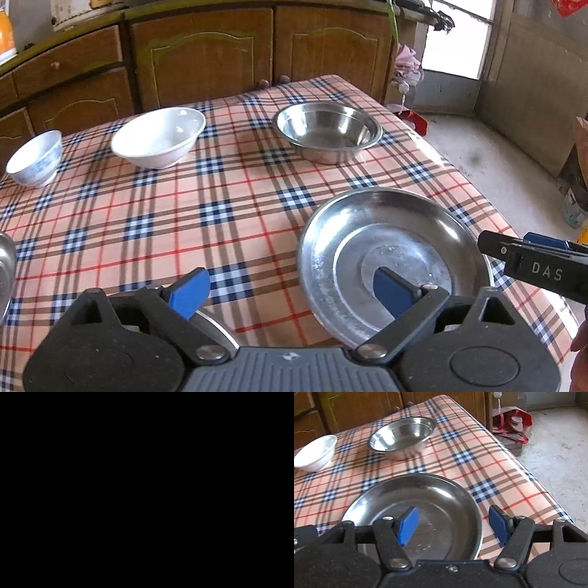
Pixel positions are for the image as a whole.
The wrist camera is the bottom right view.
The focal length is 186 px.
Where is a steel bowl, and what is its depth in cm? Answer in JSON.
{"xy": [402, 437], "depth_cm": 46.1}
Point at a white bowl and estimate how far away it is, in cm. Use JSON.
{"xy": [316, 454], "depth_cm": 44.3}
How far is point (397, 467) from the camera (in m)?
0.386
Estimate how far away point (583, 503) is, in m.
0.732
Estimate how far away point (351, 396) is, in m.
0.659
